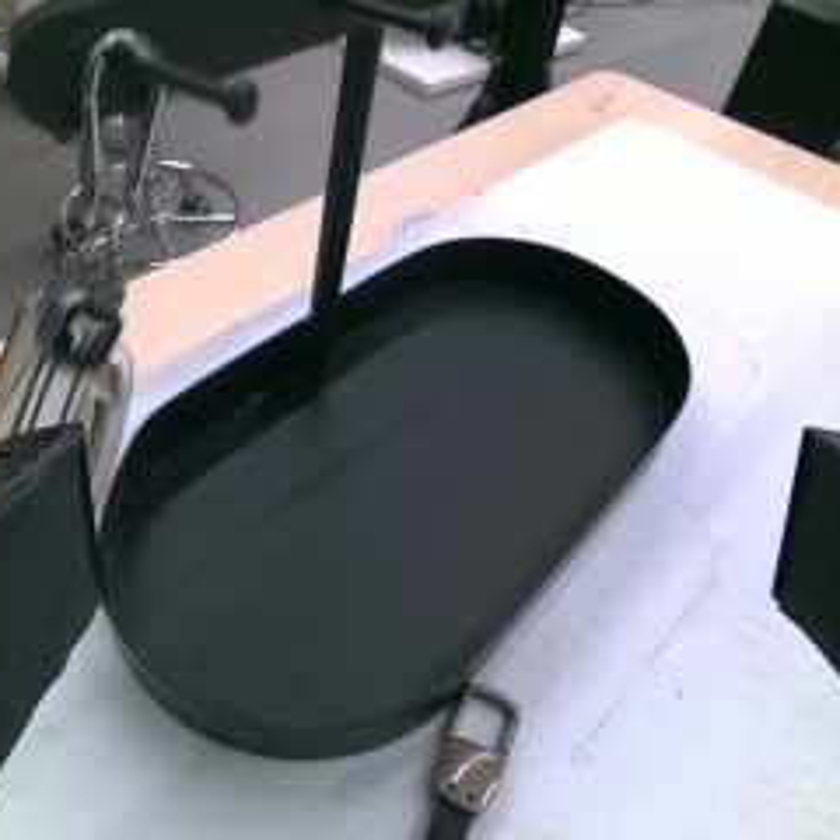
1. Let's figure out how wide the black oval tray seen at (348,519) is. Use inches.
I'd estimate 6.1in.
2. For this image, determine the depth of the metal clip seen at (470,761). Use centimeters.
Its depth is about 24.2cm.
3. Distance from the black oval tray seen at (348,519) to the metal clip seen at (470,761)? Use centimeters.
About 10.3cm apart.
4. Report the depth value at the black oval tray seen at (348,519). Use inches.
It's 12.1in away.
